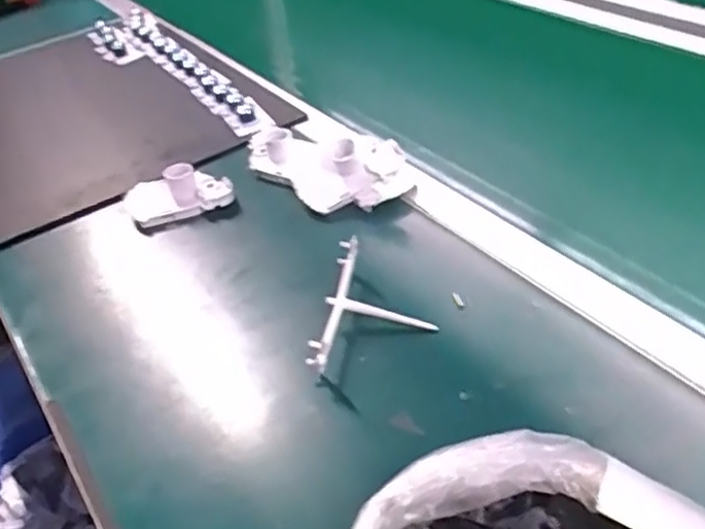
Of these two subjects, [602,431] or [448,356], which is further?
[448,356]

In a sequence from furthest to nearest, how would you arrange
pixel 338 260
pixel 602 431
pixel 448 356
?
pixel 338 260 → pixel 448 356 → pixel 602 431

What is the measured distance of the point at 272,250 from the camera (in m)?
0.59

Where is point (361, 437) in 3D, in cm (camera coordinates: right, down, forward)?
(0.6, 11.3, 44.3)

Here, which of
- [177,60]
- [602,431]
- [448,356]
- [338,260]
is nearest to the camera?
[602,431]

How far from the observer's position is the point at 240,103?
2.454ft

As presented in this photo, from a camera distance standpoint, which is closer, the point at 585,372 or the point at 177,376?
the point at 585,372

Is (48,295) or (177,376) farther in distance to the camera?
(48,295)

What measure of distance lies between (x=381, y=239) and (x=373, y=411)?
18.5cm

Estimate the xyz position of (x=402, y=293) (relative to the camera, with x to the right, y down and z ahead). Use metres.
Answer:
(0.040, 0.023, 0.542)

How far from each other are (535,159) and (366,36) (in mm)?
631

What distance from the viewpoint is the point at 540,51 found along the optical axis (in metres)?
1.51

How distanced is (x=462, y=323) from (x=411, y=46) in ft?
3.25

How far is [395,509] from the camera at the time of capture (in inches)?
14.18

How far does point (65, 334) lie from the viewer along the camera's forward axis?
1.760 feet

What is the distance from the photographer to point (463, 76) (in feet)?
4.84

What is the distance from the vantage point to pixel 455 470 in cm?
36.1

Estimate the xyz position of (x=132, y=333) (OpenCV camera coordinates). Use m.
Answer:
(-0.176, 0.055, 0.540)

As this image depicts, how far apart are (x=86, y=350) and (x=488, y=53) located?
1.18 meters

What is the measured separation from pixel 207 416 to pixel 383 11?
1.01m

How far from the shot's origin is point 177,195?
636 mm

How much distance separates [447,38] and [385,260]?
970 mm

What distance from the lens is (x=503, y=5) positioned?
139.7 centimetres
